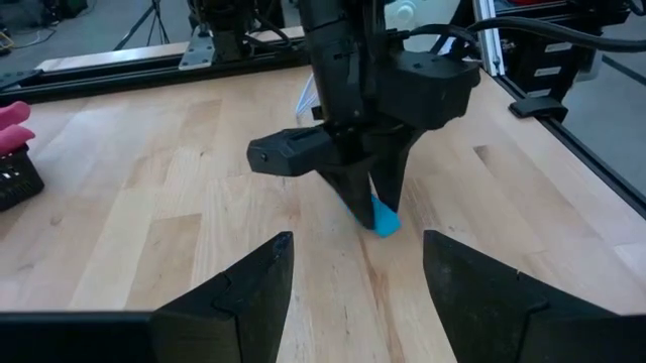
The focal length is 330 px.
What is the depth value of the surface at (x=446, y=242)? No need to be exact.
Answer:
It's 4 inches away.
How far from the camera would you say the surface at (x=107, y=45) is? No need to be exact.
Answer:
Roughly 115 inches.
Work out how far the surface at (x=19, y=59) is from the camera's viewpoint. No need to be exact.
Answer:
It's about 114 inches away.
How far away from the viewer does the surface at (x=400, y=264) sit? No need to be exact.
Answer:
Depth: 10 inches.
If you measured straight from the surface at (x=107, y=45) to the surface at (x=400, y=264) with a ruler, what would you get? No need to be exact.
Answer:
Just about 142 inches.
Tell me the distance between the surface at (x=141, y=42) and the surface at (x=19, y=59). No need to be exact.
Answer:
Looks like 42 inches.
